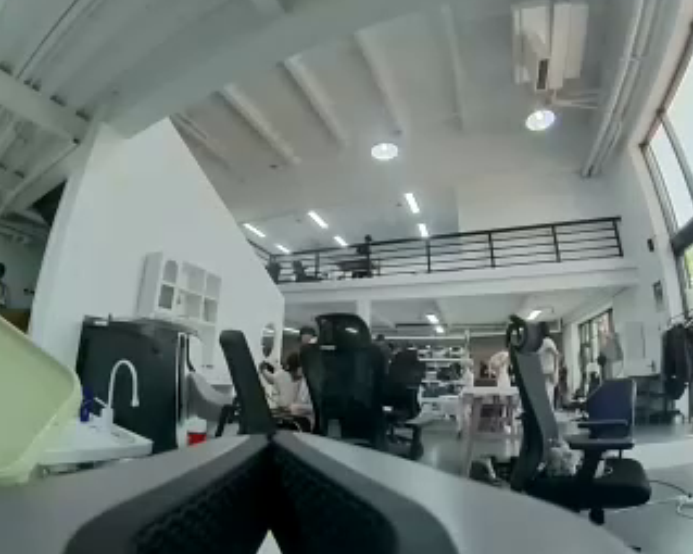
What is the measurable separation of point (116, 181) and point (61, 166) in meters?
0.976

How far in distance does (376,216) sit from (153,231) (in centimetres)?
497.1

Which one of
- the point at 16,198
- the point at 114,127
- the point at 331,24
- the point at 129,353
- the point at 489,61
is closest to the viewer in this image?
the point at 331,24

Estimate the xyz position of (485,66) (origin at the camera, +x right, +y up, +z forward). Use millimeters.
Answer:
(2297, 3223, 4569)

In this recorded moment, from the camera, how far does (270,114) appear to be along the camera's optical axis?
599.8cm

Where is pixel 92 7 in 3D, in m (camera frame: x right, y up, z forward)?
(-1.256, 1.457, 1.075)

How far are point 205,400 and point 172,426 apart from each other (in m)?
0.257

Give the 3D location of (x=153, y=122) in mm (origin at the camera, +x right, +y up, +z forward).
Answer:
(-1216, 1021, 1745)

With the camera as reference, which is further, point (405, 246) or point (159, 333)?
point (405, 246)

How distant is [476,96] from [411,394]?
4.882 metres

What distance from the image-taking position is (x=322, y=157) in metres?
7.104

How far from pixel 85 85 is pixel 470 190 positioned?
624.0cm

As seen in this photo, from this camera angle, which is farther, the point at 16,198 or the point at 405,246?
the point at 405,246

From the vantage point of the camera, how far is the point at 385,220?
6997mm

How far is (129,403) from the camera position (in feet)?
4.622

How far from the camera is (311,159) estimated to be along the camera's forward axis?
7.193 meters

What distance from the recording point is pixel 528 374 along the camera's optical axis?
1.309m

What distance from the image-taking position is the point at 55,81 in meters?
1.460

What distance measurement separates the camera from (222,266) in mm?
3994

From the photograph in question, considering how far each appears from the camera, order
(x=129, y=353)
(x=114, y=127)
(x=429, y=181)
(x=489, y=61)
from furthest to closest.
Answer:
(x=429, y=181) → (x=489, y=61) → (x=114, y=127) → (x=129, y=353)

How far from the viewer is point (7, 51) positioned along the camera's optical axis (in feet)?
3.637

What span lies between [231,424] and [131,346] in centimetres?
70.9
